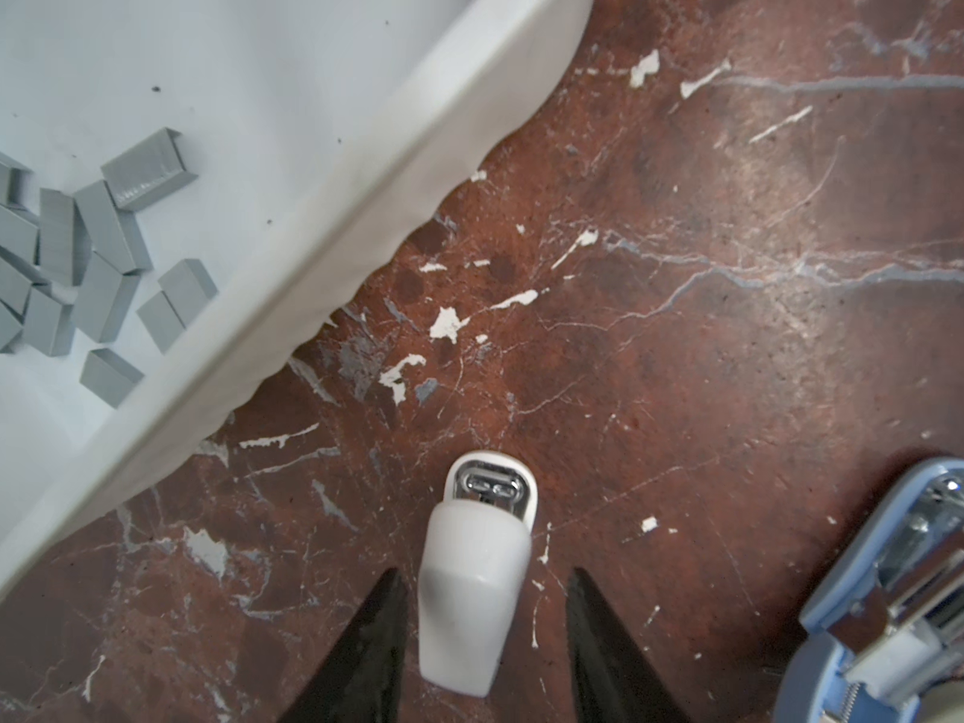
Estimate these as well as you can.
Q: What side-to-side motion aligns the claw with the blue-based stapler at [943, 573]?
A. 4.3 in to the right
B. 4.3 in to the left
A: A. 4.3 in to the right
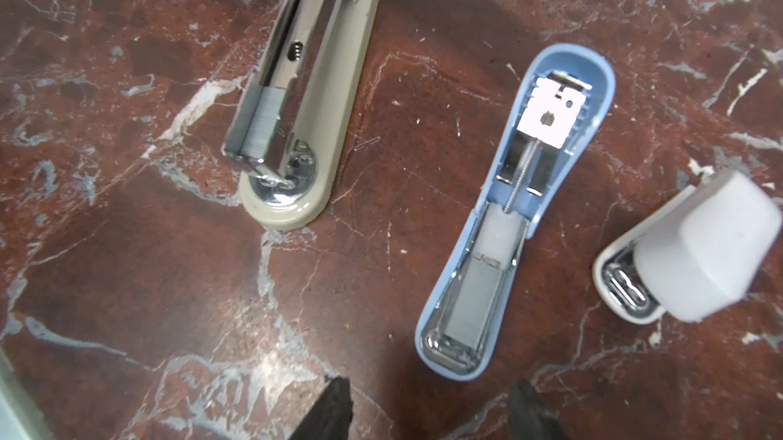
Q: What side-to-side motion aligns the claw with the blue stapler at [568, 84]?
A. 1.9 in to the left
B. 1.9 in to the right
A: B. 1.9 in to the right
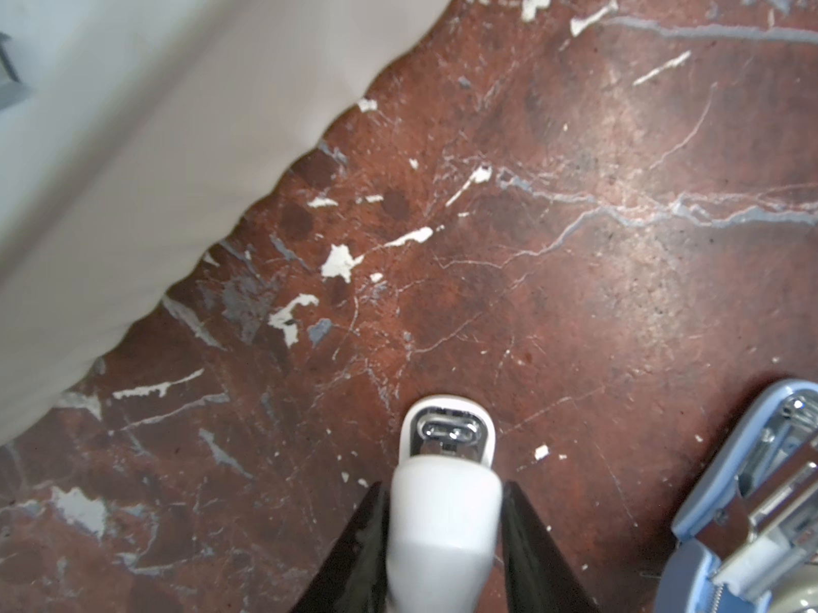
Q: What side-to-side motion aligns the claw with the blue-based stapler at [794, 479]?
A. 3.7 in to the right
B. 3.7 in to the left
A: A. 3.7 in to the right
